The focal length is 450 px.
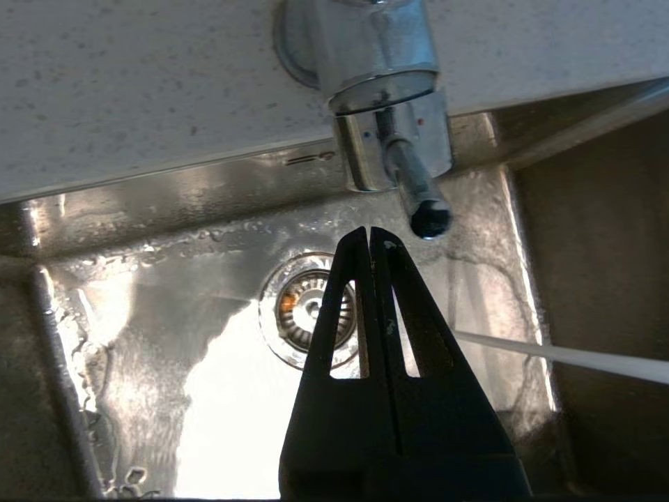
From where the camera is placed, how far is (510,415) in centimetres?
49.4

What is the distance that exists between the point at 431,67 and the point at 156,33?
0.138m

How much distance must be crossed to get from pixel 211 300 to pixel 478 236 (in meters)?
0.288

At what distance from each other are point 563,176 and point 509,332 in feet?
0.579

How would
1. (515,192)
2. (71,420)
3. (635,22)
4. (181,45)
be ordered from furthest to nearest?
(515,192) → (71,420) → (635,22) → (181,45)

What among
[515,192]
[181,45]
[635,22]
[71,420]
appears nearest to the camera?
[181,45]

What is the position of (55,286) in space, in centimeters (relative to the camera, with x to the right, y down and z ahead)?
(-25.4, 3.2, 41.1)

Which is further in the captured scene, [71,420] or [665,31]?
[71,420]

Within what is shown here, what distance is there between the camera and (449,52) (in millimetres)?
249

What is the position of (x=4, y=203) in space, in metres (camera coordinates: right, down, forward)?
(-0.154, -0.022, 0.210)

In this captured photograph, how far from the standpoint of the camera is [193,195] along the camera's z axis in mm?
293

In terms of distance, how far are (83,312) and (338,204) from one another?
261 mm

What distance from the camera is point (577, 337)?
45.6 centimetres

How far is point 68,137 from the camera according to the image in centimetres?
21.1

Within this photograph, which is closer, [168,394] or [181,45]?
[181,45]

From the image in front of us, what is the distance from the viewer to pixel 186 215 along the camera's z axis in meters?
0.358

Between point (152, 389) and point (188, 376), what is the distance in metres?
0.034

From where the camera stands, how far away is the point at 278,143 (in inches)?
9.21

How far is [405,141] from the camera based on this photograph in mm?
161

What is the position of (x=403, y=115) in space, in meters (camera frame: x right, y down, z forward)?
(0.024, -0.047, 0.160)

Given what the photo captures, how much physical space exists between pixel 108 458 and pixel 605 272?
0.481 meters

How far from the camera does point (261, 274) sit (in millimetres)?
452

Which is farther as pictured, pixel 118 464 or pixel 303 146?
pixel 118 464
